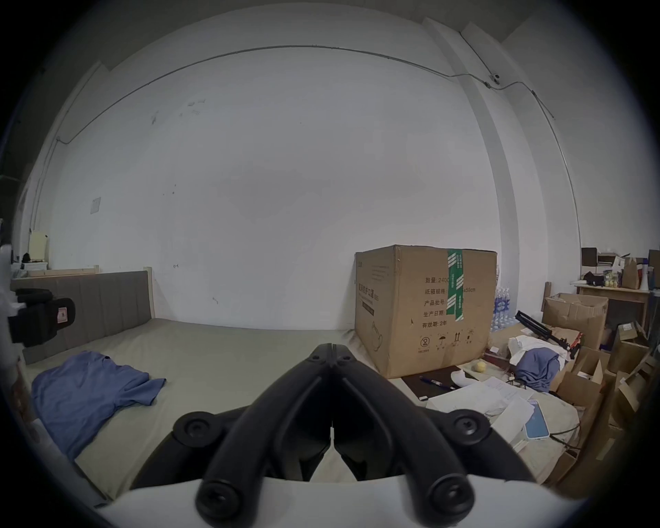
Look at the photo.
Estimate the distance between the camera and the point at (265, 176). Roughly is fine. 117 cm
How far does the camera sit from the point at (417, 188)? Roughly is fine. 128 cm
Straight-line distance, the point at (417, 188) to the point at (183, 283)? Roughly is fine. 182 cm
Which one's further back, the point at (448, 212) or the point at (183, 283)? the point at (448, 212)
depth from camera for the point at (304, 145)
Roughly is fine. 120 cm
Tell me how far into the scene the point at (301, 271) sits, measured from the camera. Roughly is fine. 121 cm
